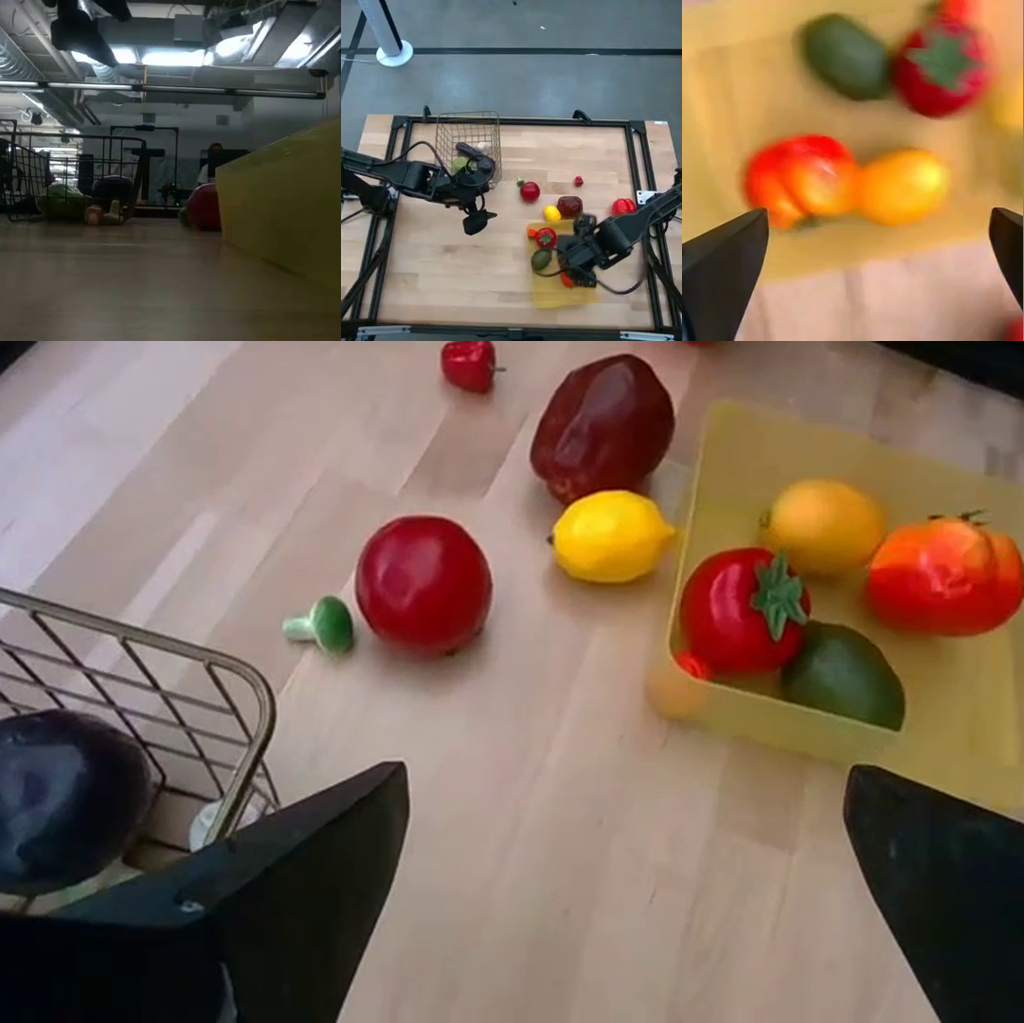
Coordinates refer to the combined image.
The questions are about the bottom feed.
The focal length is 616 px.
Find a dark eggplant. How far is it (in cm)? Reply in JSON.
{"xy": [46, 796], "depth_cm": 21.8}
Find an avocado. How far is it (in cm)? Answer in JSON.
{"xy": [842, 673], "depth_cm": 32.0}
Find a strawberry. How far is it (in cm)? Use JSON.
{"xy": [741, 613], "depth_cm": 30.7}
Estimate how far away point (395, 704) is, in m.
0.33
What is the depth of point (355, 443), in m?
0.38
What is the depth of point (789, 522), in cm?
35.6
